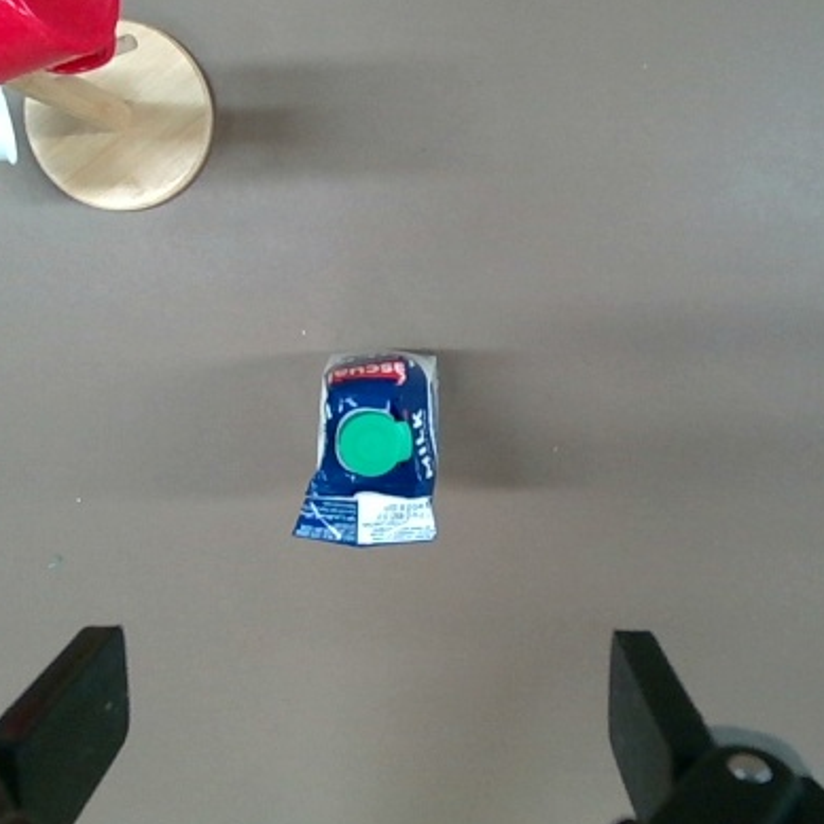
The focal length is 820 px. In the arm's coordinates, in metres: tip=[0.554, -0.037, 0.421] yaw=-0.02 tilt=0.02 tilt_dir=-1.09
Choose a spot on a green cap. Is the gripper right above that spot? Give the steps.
Green cap: pixel (373, 439)
Going straight down, the gripper lands at: (394, 449)
Error right in the picture ≈ -0.009 m
Error up in the picture ≈ 0.006 m
Picture right, in the arm's axes = (cos(yaw), sin(yaw)) = (cos(-0.02), sin(-0.02)) = (1.000, -0.020)
Picture up, in the arm's axes = (-sin(yaw), cos(yaw)) = (0.020, 1.000)
Move = error right × picture right + error up × picture up = -0.009 × (1.000, -0.020) + 0.006 × (0.020, 1.000) = (-0.009, 0.006) m
Target = tip + move = (0.554, -0.037) + (-0.009, 0.006) = (0.545, -0.031) m
Length of the move = √((-0.009)² + 0.006²) = 0.011 m
Lined up (within 0.02 m)? 0.011 < 0.02, so yes
